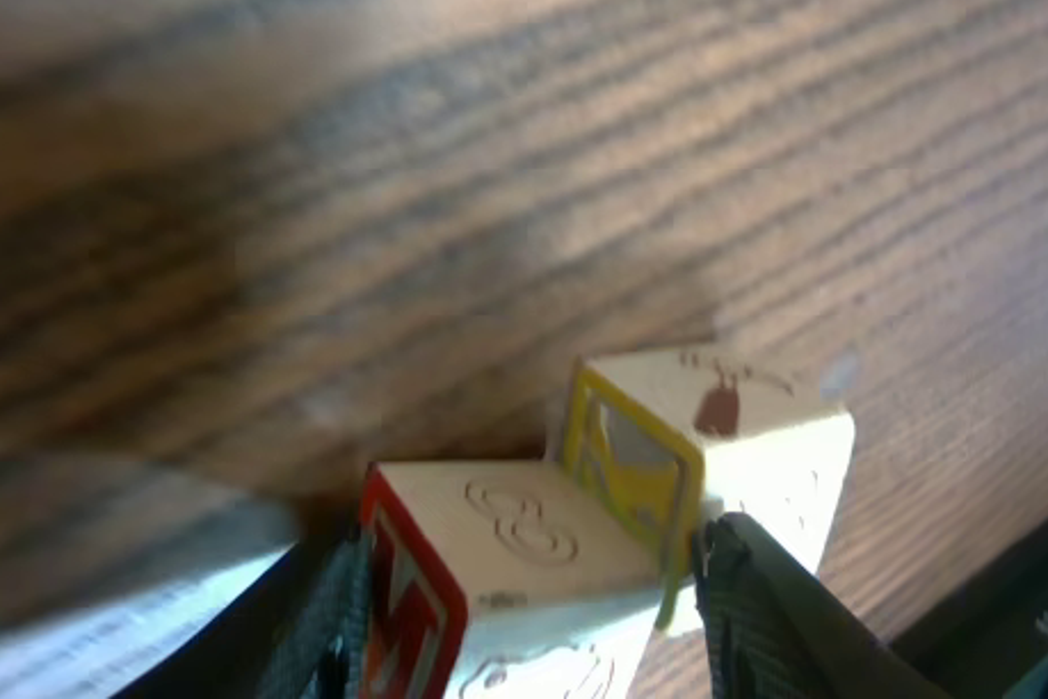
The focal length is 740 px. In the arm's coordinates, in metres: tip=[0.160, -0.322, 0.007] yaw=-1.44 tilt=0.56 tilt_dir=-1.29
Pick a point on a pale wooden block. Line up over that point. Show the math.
Pale wooden block: pixel (514, 576)
Spot straight below the gripper: (523, 551)
Error right in the image ≈ -0.004 m
Error up in the image ≈ 0.003 m
Image right, in the arm's axes = (cos(yaw), sin(yaw)) = (cos(-1.44), sin(-1.44)) = (0.130, -0.991)
Image up, in the arm's axes = (-sin(yaw), cos(yaw)) = (0.991, 0.130)
Move = error right × image right + error up × image up = -0.004 × (0.130, -0.991) + 0.003 × (0.991, 0.130) = (0.002, 0.004) m
Goal = tip + move = (0.160, -0.322) + (0.002, 0.004) = (0.162, -0.318) m
Distance to move = √(0.002² + 0.004²) = 0.004 m
Lined up before moving (within 0.02 m)? 0.004 < 0.02, so yes
